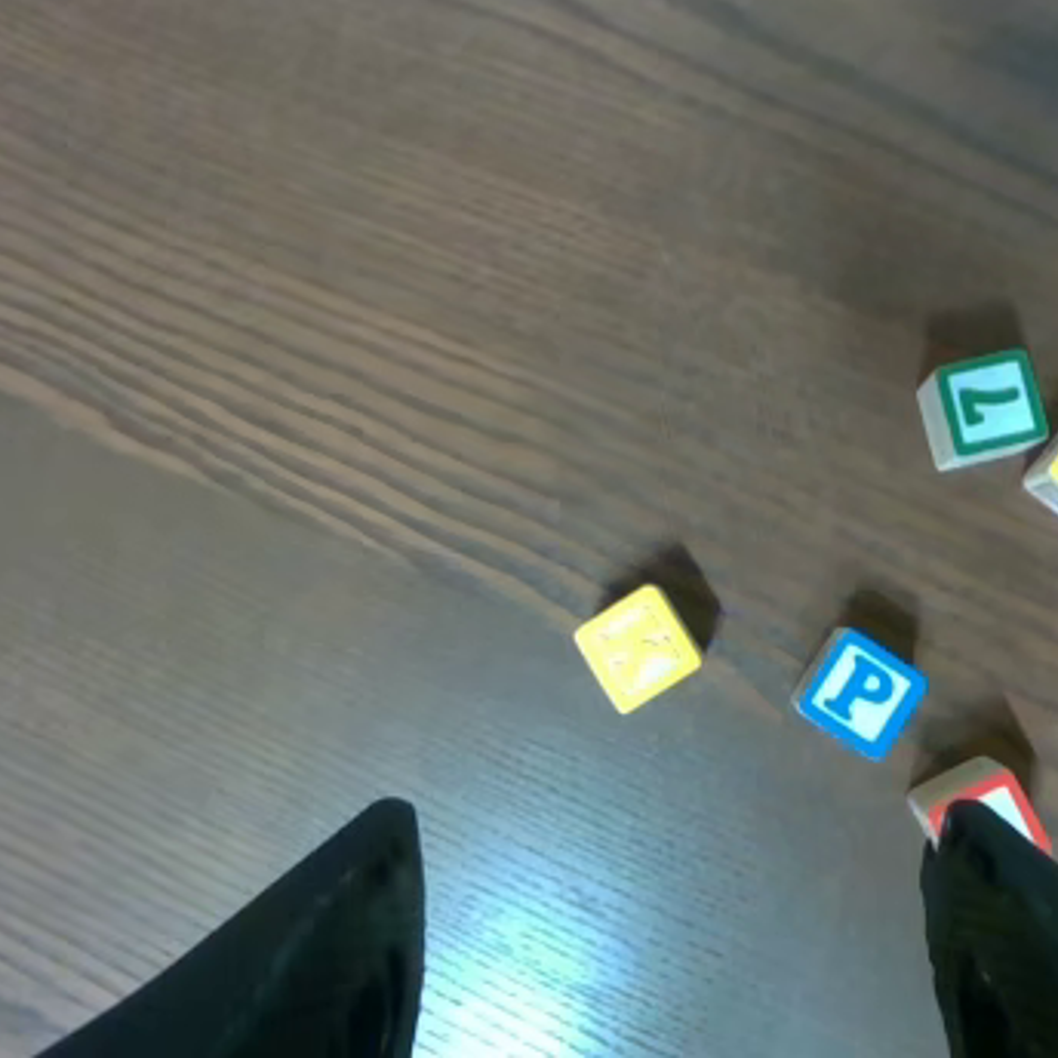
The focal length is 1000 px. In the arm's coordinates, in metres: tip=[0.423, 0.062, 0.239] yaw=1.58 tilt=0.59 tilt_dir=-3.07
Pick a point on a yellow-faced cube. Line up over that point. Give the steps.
Yellow-faced cube: at (641, 653)
Where the gripper would land: (688, 700)
Error right in the picture ≈ -0.015 m
Error up in the picture ≈ 0.015 m
Picture right, in the arm's axes = (cos(yaw), sin(yaw)) = (cos(1.58), sin(1.58)) = (-0.009, 1.000)
Picture up, in the arm's axes = (-sin(yaw), cos(yaw)) = (-1.000, -0.009)
Move = error right · picture right + error up · picture up = -0.015 · (-0.009, 1.000) + 0.015 · (-1.000, -0.009) = (-0.015, -0.015) m
Goal = tip + move = (0.423, 0.062) + (-0.015, -0.015) = (0.408, 0.047) m
Distance to move = √((-0.015)² + (-0.015)²) = 0.021 m
Lined up before the move (within 0.02 m)? 0.021 ≥ 0.02, so no
